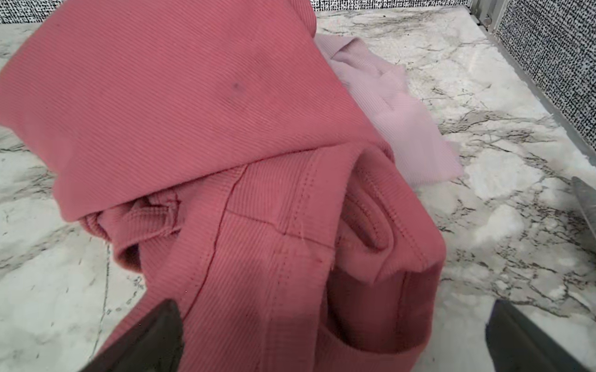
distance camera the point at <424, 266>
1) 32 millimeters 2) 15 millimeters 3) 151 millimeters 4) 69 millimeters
3
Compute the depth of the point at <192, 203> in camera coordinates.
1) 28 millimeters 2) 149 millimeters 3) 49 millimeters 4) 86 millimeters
2
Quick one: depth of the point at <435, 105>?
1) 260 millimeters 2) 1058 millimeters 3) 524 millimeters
1
